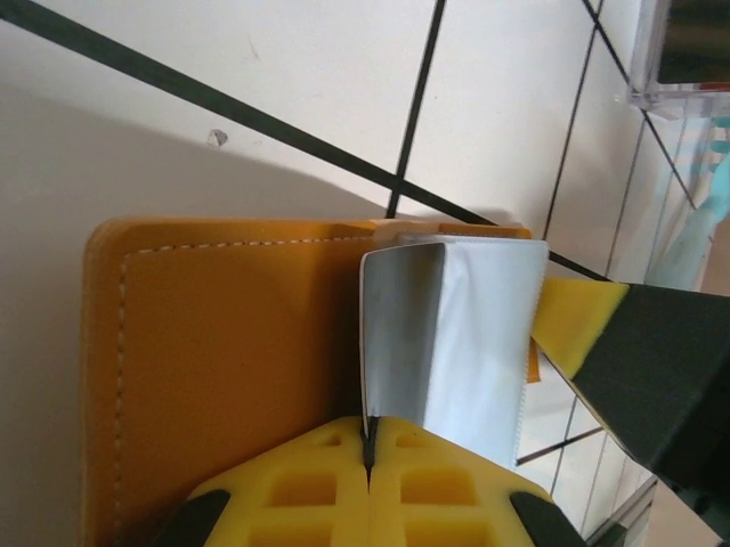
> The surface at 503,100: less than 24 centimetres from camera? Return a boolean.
True
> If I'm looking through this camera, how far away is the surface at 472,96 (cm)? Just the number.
13.6
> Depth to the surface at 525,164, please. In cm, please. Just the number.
16.8
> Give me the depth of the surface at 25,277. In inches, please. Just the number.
2.6
